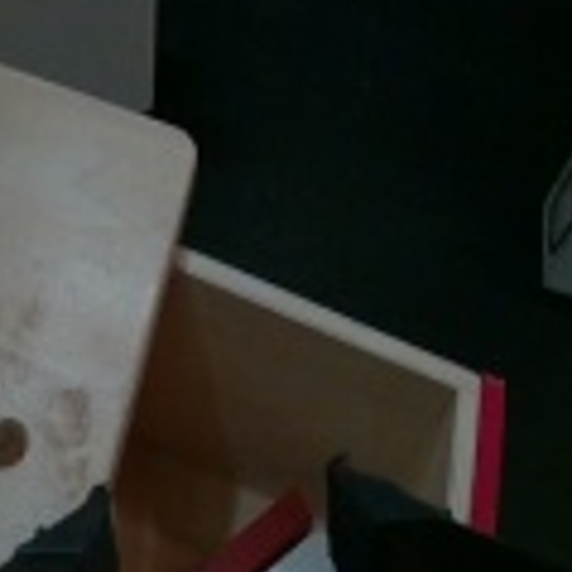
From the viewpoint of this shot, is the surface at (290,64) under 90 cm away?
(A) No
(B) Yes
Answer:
B
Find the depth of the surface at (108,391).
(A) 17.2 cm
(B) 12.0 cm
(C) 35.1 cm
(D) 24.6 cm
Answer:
A
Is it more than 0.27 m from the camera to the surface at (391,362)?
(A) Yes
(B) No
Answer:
B
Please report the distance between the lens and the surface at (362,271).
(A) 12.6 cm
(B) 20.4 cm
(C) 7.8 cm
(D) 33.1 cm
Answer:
D
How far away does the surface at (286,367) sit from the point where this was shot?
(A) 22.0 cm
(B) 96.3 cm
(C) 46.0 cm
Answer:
A
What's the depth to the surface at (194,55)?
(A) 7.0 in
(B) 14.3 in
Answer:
B
